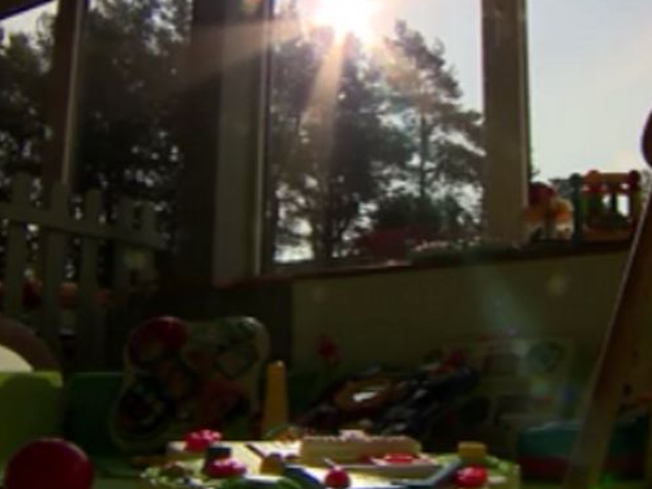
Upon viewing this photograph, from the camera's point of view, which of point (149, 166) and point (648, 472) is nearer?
point (648, 472)

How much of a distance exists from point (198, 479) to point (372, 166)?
5.10ft

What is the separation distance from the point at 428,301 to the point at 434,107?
2.14 feet

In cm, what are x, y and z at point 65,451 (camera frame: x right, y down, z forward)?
(-29, 24, 102)

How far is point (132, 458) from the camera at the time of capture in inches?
66.2

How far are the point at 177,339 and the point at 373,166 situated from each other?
2.80 ft

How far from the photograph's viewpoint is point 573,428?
1324 millimetres

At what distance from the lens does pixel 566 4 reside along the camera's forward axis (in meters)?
2.06

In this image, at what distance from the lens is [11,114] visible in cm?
339

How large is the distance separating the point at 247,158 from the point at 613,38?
1.17 m

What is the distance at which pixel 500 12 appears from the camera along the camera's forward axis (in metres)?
2.10

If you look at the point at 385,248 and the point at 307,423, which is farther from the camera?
the point at 385,248

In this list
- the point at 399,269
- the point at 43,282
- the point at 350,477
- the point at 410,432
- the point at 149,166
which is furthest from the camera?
the point at 149,166

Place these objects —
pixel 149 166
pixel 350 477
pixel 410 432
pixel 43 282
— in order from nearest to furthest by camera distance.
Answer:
pixel 350 477
pixel 410 432
pixel 43 282
pixel 149 166

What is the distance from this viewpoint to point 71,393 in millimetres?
1854

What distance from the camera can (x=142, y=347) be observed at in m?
1.78

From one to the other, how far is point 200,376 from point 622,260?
2.94ft

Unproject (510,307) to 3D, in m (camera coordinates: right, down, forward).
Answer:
(0.40, 0.14, 1.74)

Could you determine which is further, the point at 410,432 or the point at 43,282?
the point at 43,282

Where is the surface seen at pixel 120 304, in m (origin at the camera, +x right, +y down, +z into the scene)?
(-0.59, 0.18, 2.55)

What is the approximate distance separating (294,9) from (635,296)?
2.23m

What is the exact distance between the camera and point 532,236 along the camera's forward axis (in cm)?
178

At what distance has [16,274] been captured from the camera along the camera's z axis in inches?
88.3
